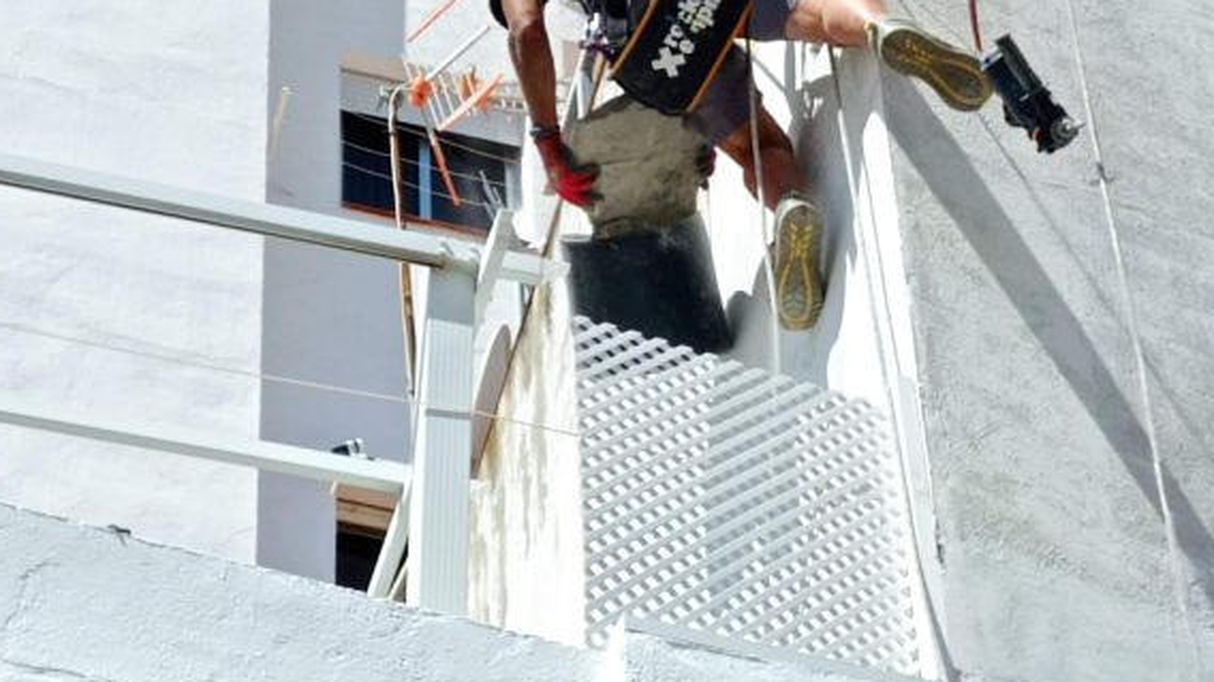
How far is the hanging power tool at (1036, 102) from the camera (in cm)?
870.3
